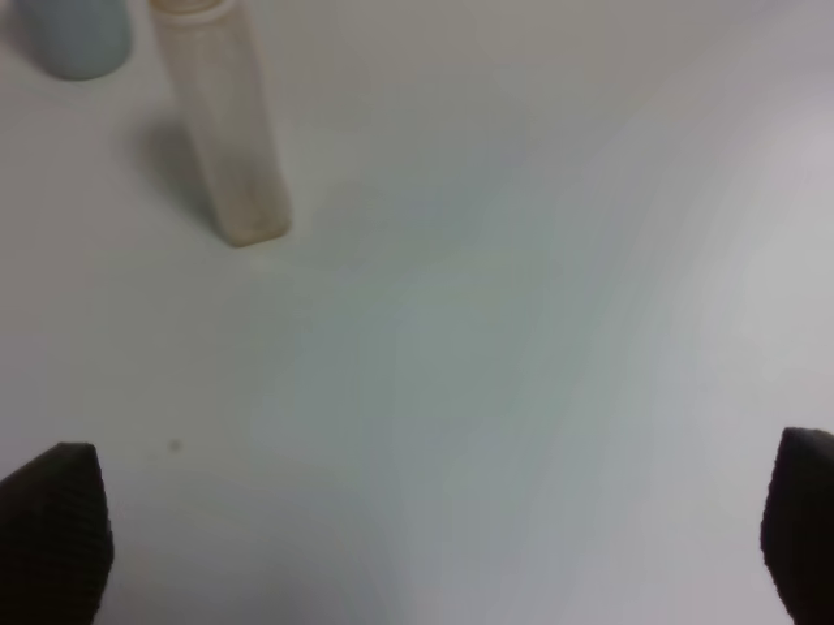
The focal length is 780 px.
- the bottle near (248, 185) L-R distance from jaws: left 96mm
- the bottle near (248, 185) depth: 438mm
